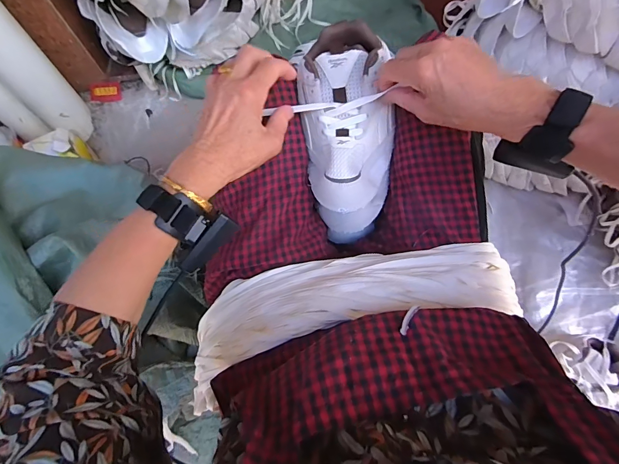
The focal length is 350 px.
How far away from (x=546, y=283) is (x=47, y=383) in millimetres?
855

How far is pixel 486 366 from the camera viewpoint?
0.26m

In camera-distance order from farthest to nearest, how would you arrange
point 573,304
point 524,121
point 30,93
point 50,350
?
point 30,93 > point 573,304 > point 524,121 > point 50,350

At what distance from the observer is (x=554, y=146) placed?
29.9cm

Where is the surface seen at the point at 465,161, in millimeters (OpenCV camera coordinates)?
(173, -78, 384)

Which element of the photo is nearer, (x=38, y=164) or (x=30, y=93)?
(x=38, y=164)

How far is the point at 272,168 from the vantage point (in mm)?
411

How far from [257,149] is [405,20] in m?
0.80

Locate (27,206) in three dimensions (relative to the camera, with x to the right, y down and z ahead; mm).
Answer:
(-525, -47, 646)

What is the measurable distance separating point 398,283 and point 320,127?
0.20 m

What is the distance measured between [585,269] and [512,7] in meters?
0.55

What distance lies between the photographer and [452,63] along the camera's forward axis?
12.32 inches

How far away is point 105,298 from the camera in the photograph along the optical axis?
27.1cm

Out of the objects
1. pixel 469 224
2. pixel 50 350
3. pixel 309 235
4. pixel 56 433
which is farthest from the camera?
pixel 309 235

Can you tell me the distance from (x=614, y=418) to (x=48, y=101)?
114.3cm

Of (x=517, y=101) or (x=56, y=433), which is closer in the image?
(x=56, y=433)

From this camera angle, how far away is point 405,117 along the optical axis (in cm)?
41.4

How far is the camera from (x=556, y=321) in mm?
720

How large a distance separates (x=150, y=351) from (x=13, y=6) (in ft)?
2.67

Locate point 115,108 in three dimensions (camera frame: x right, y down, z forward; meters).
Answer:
(-0.542, -0.347, 0.970)

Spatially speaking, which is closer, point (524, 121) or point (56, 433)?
point (56, 433)

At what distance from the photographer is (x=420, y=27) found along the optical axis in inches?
35.29

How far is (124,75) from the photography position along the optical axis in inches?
37.82
